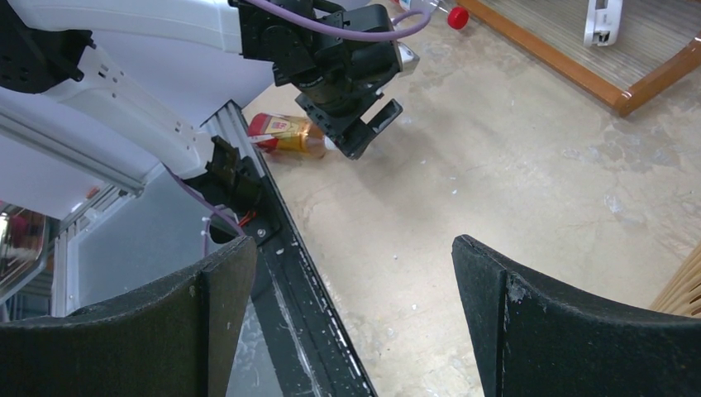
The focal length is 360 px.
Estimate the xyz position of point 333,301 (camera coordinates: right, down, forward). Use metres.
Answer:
(-0.034, 0.140, 0.512)

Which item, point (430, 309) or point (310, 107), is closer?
point (430, 309)

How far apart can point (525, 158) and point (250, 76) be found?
0.616 meters

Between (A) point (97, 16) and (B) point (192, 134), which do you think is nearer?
(A) point (97, 16)

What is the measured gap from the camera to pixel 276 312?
0.537 metres

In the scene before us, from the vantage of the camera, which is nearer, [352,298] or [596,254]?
[596,254]

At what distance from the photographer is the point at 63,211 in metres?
0.993

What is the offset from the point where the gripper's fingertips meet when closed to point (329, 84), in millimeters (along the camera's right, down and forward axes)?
(-28, -143, 234)

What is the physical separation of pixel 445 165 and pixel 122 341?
0.493 metres

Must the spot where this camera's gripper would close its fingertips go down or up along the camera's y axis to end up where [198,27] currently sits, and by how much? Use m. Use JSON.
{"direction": "up", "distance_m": 0.173}

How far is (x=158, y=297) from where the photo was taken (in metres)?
0.082

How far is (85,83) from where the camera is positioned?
0.370 meters

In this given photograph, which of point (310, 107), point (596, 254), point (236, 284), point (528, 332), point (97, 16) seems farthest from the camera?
point (310, 107)

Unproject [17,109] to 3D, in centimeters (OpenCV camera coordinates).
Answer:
(-60.2, -16.6, 62.5)

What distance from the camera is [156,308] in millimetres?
76

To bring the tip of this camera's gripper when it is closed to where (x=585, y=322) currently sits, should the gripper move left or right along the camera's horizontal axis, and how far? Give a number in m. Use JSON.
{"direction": "right", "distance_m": 0.042}

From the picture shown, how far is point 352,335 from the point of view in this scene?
478 millimetres

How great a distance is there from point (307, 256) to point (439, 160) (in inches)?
9.95

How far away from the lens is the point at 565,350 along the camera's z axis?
6.9cm

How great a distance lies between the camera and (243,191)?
60.8cm

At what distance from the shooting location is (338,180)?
596 millimetres

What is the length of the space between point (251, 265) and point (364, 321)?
1.197 ft

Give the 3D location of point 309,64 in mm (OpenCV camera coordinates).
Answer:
(-46, -136, 348)

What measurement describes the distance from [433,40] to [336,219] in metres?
0.361

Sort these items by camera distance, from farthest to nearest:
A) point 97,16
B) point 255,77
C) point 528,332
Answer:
point 255,77
point 97,16
point 528,332

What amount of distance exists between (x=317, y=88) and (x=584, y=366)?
0.366m

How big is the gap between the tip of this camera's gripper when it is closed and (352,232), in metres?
0.395
